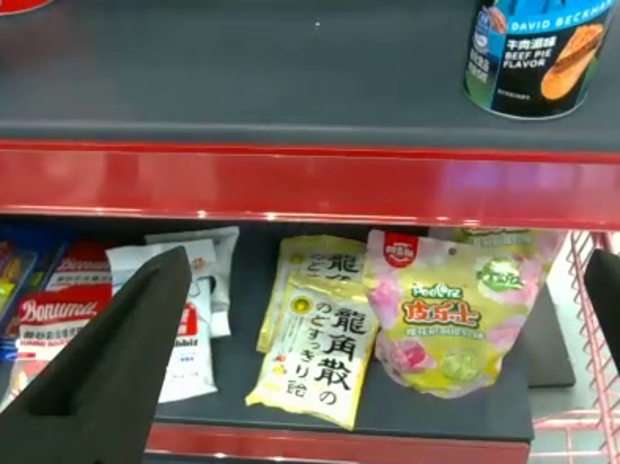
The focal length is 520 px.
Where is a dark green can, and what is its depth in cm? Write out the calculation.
Location: (537, 55)
Endpoints: (468, 59), (595, 59)
Size in the image = 595 - 468 = 127 px
Physical size ≈ 6.0 cm
Depth = focal length × physical size / size in the image = 520 × 6.0 / 127 = 24.6 cm
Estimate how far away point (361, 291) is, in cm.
70.0
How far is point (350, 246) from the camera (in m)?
0.738
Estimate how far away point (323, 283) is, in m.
0.703
